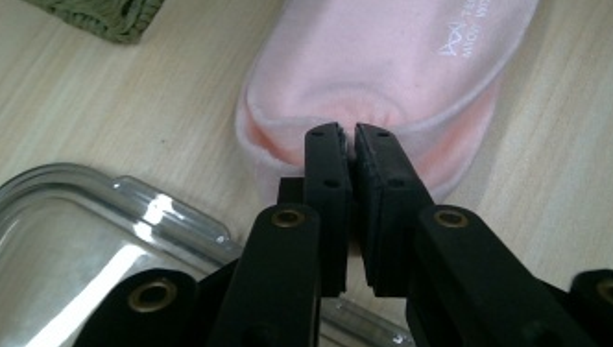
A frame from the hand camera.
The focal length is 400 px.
Query: which one is more distant the surface at (19, 120) or the surface at (390, 82)
Result: The surface at (19, 120) is more distant.
Query: depth of the surface at (349, 340)
Report lengths in m.
Result: Somewhere near 0.120 m.
Query: What's the depth to the surface at (216, 146)? Report lengths in m.
Result: Estimated at 0.136 m.
Query: Tell me the distance between the camera and the surface at (554, 87). Report lengths in m.
Result: Maybe 0.131 m.
Query: From where this photo was taken, how far away is the surface at (480, 181)? Report lengths in m.
Result: Around 0.127 m.
Query: How far away from the viewer does the surface at (135, 333) sit? Report lengths in m.
Result: Approximately 0.054 m.
